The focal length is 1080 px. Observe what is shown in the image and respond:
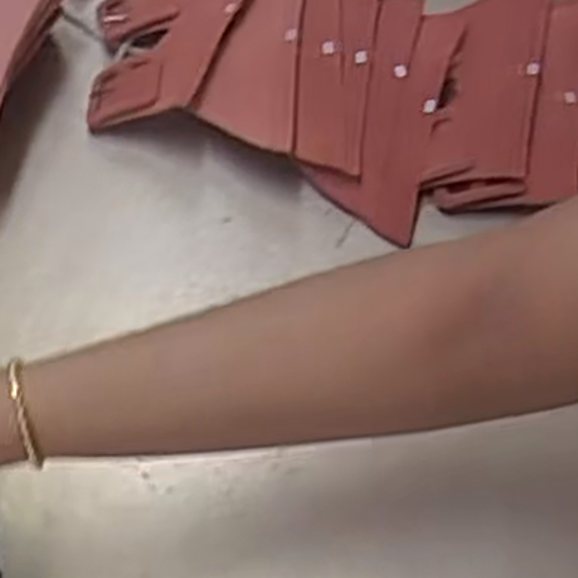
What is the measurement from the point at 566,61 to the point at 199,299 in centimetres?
27.2

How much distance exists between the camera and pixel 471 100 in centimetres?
64.0

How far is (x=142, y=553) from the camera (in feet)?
1.710

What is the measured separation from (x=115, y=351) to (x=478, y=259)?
14.6 centimetres

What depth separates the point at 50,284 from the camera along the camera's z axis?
59.7cm

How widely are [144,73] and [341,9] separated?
0.128 meters

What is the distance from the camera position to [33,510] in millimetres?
523

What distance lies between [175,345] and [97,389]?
0.035 meters

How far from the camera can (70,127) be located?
0.660 metres

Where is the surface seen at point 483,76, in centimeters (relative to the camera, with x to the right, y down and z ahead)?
(11.6, -12.7, 65.1)

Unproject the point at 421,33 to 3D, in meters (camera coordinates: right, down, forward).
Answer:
(0.081, -0.156, 0.665)

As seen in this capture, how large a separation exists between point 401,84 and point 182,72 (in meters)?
0.130

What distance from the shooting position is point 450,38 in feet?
2.176

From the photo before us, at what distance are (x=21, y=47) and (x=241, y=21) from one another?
13.3cm

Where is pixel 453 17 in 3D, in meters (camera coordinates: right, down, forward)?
(0.101, -0.168, 0.673)

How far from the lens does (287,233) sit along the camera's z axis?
0.618 m

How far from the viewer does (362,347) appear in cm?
42.9

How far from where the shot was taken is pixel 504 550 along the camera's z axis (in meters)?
0.514
